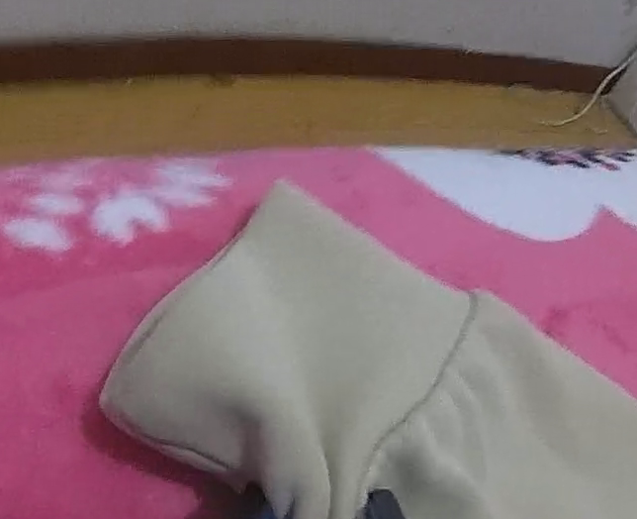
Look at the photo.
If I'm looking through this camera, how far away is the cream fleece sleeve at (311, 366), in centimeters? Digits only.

17

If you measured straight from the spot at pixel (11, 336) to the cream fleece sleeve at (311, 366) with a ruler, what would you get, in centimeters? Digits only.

7

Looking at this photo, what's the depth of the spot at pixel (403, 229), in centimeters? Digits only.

24

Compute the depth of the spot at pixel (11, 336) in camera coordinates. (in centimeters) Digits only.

17

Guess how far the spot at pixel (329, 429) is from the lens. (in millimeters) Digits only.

157

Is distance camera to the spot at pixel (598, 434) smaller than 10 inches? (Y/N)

Y

